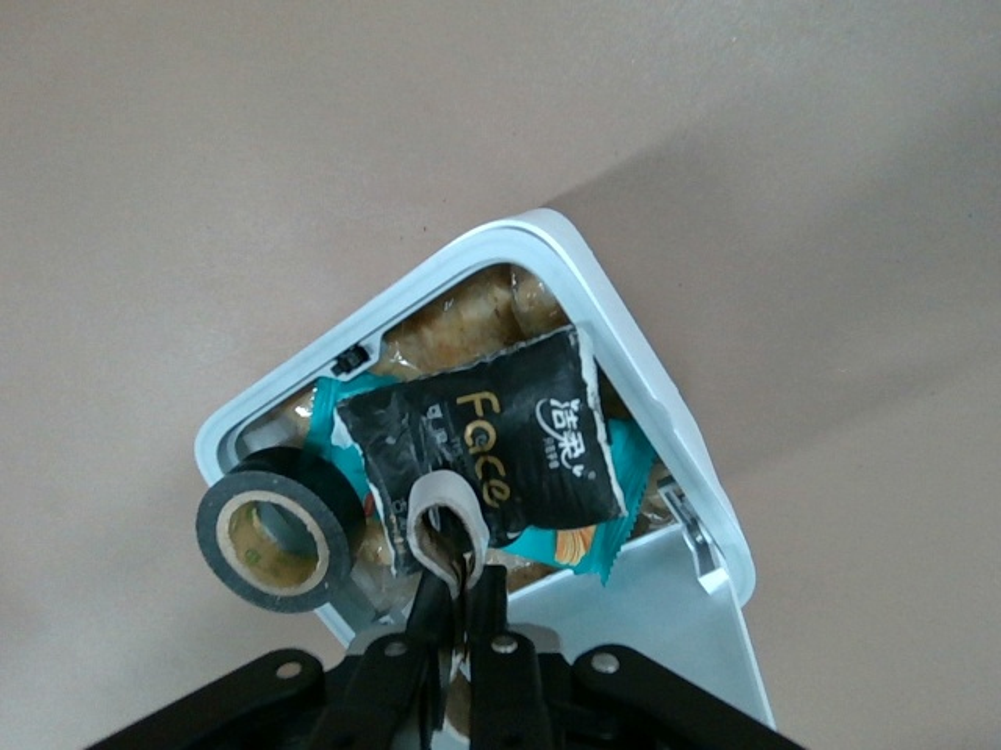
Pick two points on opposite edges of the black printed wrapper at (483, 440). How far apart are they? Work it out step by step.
Physical size ≈ 4.9 cm
Edges: (460, 370), (515, 538)
Apparent size = √((515 − 460)² + (538 − 370)²) = 177 px
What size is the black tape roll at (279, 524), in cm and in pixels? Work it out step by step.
Physical size ≈ 5.1 cm
Edges: (224, 478), (344, 581)
Apparent size = √((344 − 224)² + (581 − 478)²) = 158 px
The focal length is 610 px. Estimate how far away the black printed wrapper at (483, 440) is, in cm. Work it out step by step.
Depth = focal length × physical size / apparent size = 610 × 4.9 / 177 = 16.9 cm
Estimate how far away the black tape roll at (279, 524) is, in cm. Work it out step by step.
Depth = focal length × physical size / apparent size = 610 × 5.1 / 158 = 19.7 cm
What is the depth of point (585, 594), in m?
0.210
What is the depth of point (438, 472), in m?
0.159
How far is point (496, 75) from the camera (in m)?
0.259
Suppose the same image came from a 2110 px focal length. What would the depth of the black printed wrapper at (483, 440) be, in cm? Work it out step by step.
Depth = focal length × physical size / apparent size = 2110 × 4.9 / 177 = 58.4 cm
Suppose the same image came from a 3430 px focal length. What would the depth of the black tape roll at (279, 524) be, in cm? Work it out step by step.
Depth = focal length × physical size / apparent size = 3430 × 5.1 / 158 = 110.7 cm
